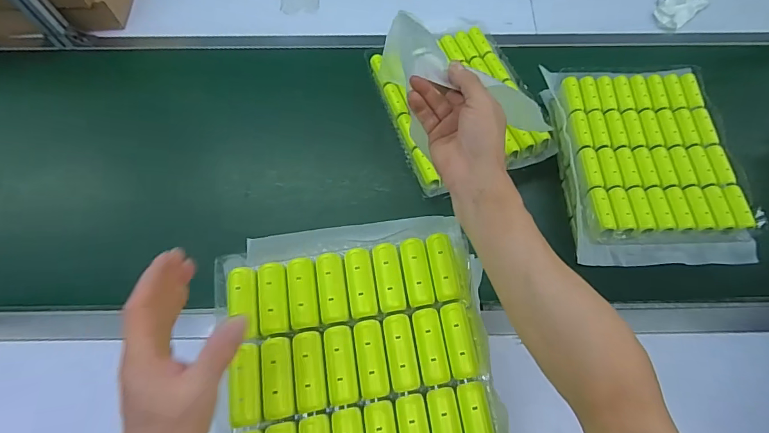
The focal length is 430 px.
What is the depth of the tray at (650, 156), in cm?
77.3
